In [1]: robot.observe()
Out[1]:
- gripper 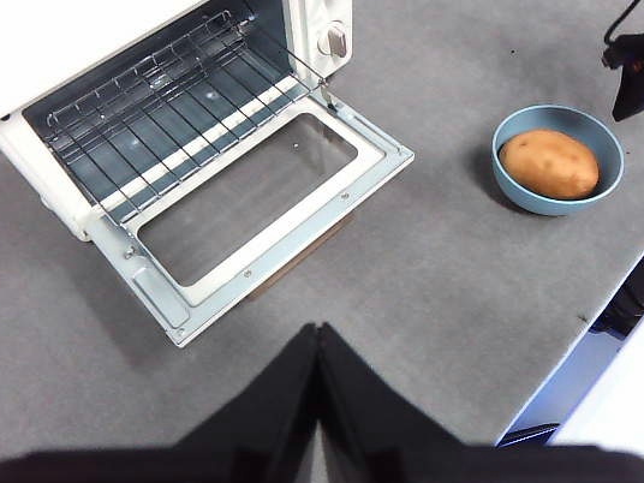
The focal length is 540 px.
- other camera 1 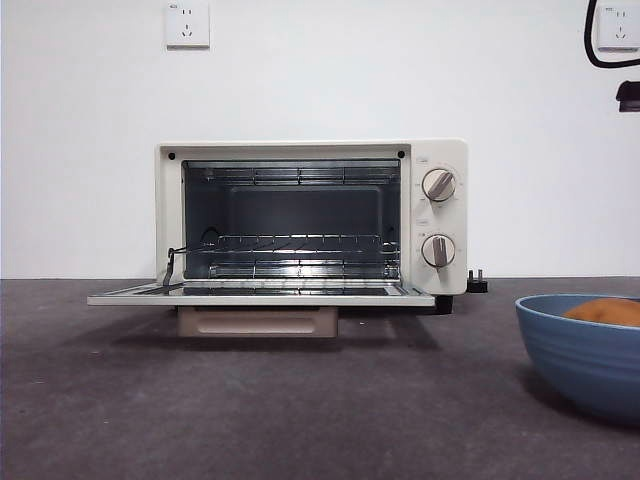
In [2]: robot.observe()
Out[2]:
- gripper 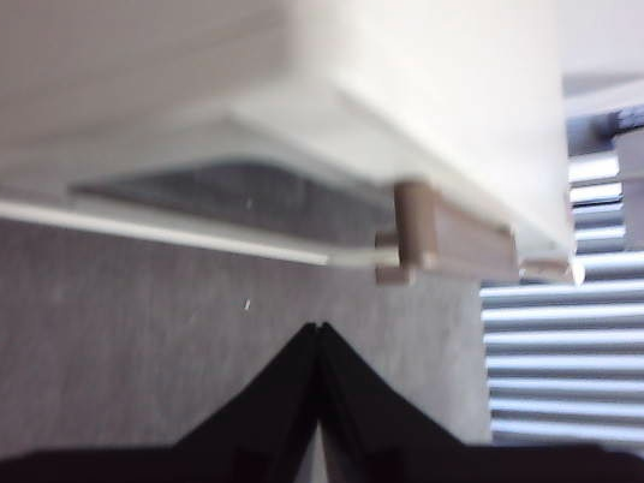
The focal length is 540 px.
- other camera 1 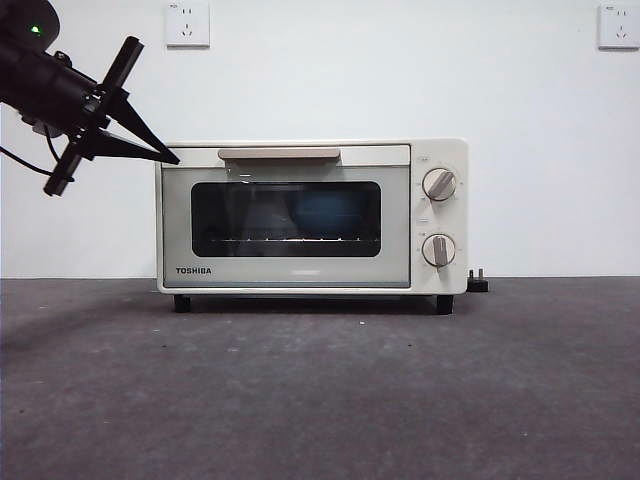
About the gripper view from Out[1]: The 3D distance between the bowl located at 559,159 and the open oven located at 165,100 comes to 0.418 m.
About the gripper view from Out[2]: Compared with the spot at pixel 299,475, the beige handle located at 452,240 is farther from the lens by 0.091 m.
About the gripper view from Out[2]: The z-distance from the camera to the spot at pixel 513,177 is 0.215 m.
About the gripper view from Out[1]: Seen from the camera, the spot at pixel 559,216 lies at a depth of 0.561 m.
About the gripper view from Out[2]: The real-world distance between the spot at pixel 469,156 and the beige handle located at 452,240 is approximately 0.035 m.
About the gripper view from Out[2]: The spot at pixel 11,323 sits 0.247 m from the camera.
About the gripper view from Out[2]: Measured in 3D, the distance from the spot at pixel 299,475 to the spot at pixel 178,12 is 0.093 m.
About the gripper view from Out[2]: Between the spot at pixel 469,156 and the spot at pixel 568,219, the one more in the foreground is the spot at pixel 469,156.
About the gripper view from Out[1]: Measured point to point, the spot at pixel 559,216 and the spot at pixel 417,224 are 0.144 m apart.
